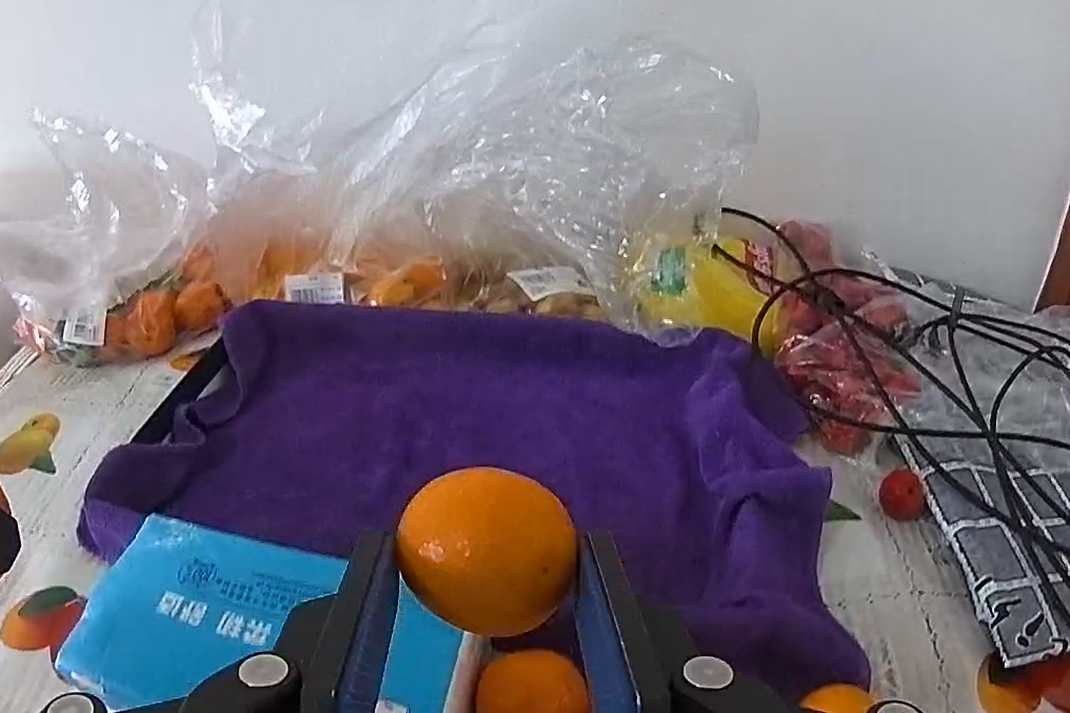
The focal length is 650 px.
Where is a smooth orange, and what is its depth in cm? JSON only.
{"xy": [487, 545], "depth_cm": 10.7}
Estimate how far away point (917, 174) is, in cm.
42.5
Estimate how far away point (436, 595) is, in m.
0.109
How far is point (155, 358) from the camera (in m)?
0.461
